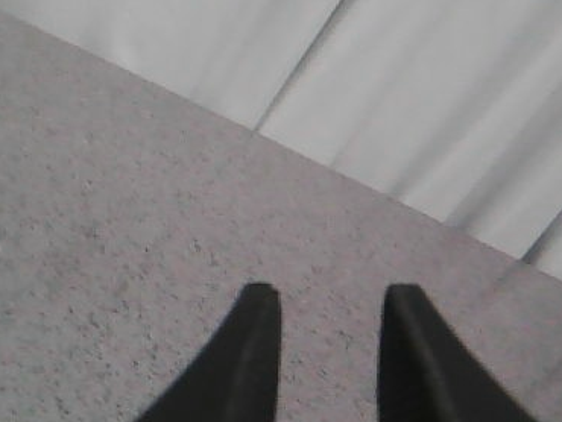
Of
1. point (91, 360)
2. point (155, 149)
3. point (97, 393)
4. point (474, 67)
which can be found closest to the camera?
point (97, 393)

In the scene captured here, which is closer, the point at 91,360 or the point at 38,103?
the point at 91,360

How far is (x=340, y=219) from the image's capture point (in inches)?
26.73

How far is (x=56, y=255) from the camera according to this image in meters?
0.436

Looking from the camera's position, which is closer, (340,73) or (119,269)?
(119,269)

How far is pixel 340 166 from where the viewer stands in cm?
76.1

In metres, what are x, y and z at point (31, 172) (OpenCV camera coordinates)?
(-0.152, -0.025, 0.474)

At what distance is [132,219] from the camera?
0.498m

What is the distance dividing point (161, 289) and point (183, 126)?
199 millimetres

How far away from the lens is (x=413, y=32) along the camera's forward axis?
67.2cm

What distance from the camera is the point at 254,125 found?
70.5 cm

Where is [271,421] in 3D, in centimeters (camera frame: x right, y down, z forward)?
(-0.1, 3.2, 12.2)

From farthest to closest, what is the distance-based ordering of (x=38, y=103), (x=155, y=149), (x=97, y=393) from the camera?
(x=155, y=149), (x=38, y=103), (x=97, y=393)

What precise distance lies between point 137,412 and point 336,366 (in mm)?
445

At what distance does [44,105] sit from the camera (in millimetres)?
534

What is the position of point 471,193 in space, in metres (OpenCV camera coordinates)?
(0.210, -0.019, 0.816)

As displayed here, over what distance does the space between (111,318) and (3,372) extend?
0.072m

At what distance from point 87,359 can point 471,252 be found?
51.4cm

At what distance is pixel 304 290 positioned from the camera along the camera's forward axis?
560 mm

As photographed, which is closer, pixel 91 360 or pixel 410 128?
pixel 91 360

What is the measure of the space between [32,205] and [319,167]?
0.337m

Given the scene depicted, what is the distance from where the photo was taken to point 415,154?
775mm

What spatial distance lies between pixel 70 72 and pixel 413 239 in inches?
14.28
